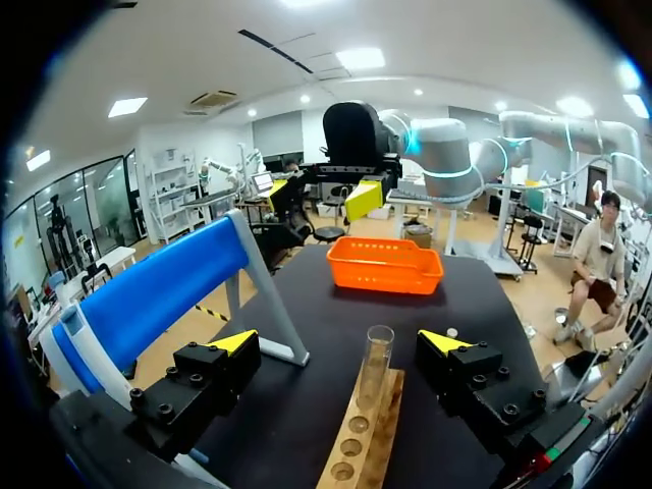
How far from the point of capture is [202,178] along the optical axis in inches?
91.12

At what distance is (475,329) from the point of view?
384mm

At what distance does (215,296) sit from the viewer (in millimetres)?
1810

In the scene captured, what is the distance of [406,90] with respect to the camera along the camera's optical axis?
3.128 m

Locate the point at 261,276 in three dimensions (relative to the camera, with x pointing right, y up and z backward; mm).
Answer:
(-103, -30, -284)

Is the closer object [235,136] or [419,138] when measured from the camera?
[419,138]

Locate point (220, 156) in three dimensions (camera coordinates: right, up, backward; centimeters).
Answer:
(-292.4, 249.3, -448.6)

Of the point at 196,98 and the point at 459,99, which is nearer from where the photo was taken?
the point at 196,98

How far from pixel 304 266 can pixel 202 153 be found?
16.517 feet

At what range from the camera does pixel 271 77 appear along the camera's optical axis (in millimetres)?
2488

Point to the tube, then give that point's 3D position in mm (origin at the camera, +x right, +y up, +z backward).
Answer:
(376,369), at (34, -97, -163)

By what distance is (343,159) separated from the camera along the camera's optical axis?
0.845ft

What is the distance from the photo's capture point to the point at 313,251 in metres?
0.785

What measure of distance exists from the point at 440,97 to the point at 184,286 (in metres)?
5.067

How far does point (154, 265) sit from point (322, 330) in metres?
0.345

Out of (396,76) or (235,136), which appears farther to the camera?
(235,136)

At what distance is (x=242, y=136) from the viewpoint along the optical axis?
5.085 meters

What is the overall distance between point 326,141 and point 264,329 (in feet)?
1.263
